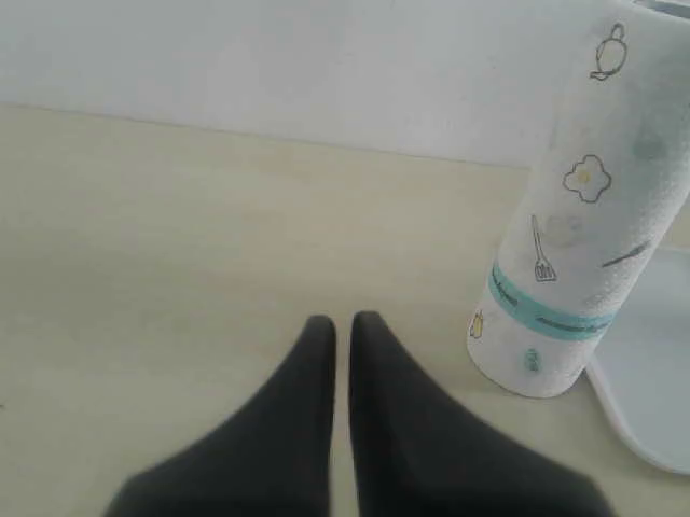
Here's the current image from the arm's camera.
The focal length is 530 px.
Looking through the camera, the paper towel roll @ (577, 226) is about 289 mm away.
From point (173, 285) to the paper towel roll @ (577, 226) it is 287 mm.
The depth of point (442, 365) is 373 mm.
